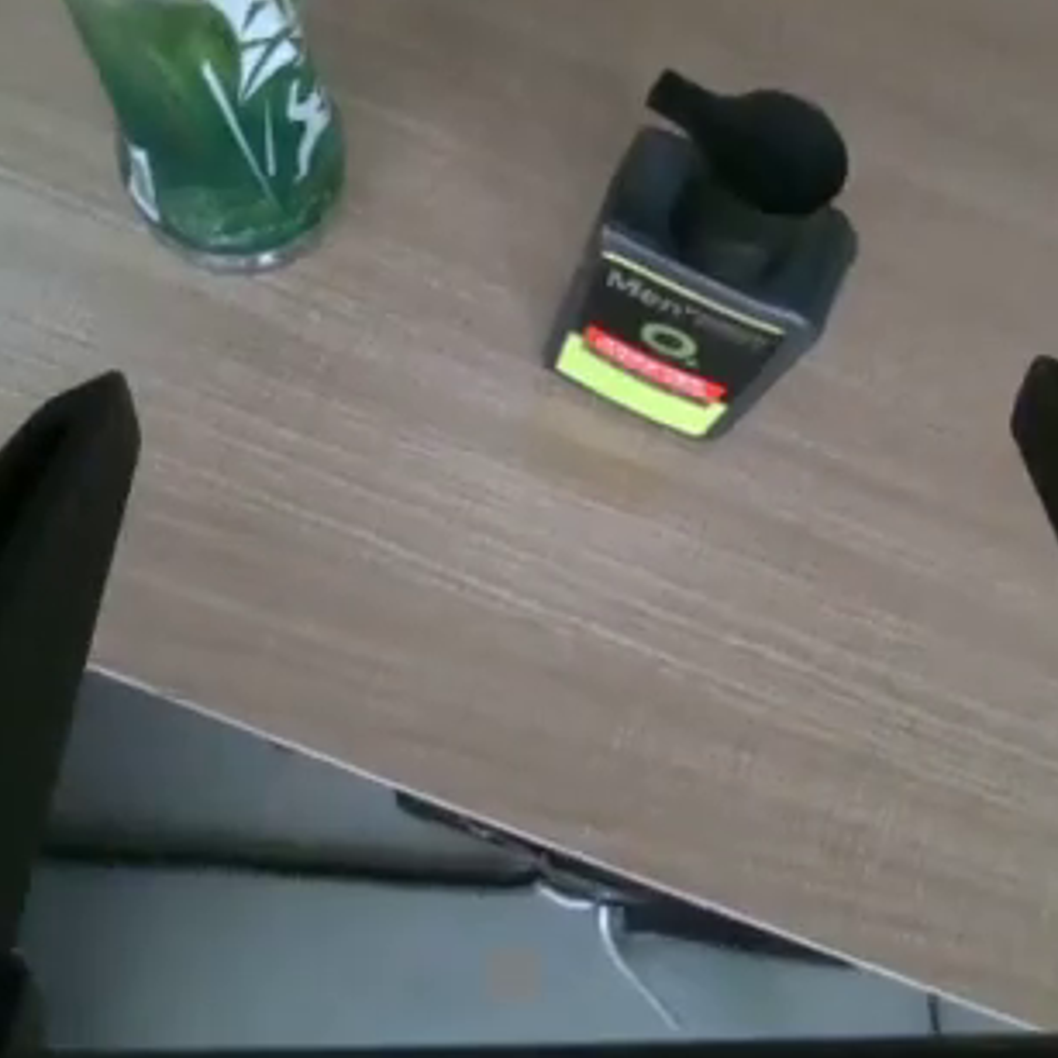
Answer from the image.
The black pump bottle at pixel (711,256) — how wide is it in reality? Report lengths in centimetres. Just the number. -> 6.9
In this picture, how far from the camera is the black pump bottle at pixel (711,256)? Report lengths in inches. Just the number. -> 11.7
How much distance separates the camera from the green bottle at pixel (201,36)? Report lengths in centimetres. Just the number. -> 26.5
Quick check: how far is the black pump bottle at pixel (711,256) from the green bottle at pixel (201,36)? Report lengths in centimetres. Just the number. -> 13.9
